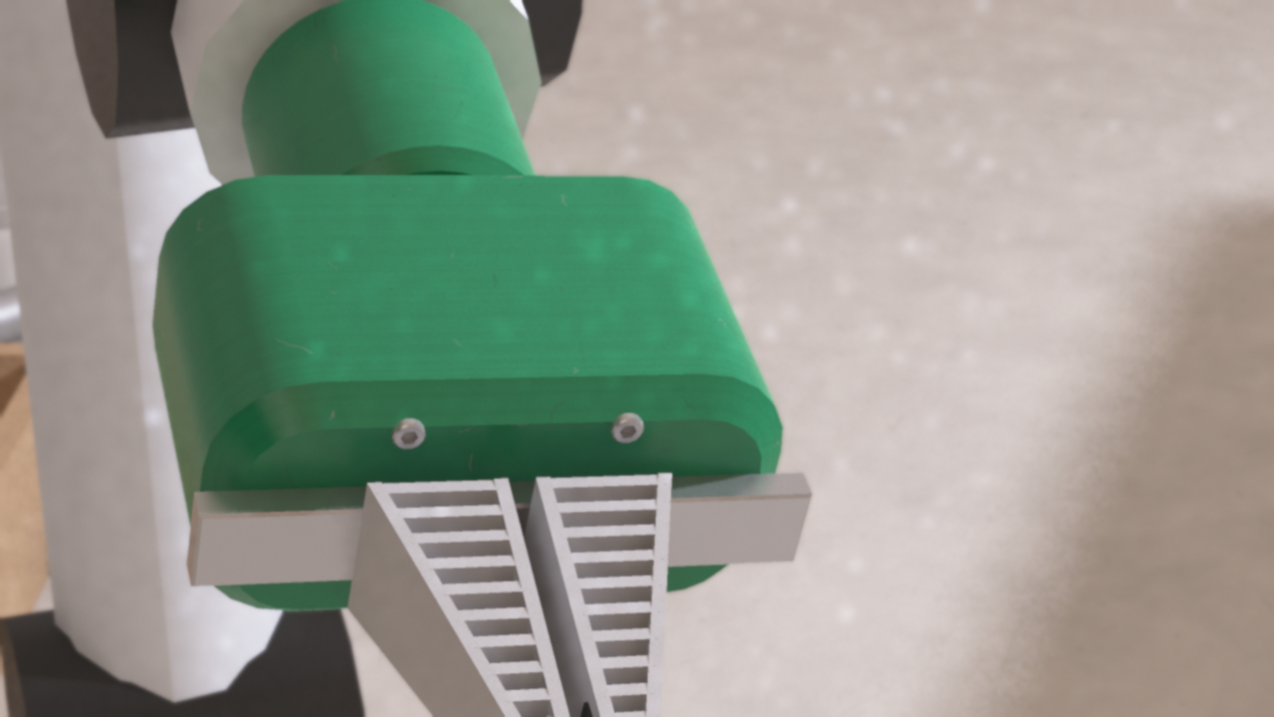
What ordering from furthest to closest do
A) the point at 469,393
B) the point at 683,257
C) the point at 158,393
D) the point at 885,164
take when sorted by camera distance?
1. the point at 885,164
2. the point at 158,393
3. the point at 683,257
4. the point at 469,393

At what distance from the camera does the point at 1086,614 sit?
47.43 inches

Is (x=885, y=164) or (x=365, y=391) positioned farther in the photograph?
(x=885, y=164)

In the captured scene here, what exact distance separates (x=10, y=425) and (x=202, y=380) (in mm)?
805

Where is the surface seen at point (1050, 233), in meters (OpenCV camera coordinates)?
(0.230, -0.069, 1.623)

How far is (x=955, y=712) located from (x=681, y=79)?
0.841 meters

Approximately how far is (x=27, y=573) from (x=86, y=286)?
484mm

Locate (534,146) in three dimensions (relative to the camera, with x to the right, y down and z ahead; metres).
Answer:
(-0.062, -0.129, 1.783)

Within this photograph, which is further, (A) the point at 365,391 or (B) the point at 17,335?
(B) the point at 17,335

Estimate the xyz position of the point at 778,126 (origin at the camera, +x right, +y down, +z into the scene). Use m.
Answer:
(0.088, -0.143, 1.809)

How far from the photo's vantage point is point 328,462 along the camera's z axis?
434 mm

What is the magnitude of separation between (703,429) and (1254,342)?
3.498 ft

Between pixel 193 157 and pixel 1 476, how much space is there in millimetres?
455

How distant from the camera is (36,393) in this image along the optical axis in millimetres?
788

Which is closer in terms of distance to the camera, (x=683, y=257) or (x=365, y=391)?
(x=365, y=391)

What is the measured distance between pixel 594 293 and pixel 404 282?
0.099 feet

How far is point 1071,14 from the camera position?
2.025 meters

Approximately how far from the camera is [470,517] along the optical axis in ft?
1.411

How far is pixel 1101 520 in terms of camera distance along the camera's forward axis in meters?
1.287

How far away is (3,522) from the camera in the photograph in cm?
118.2

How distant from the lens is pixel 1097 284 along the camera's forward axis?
1.550 meters

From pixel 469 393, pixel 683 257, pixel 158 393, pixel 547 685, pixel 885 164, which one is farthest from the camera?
pixel 885 164

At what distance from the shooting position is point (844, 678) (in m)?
1.160
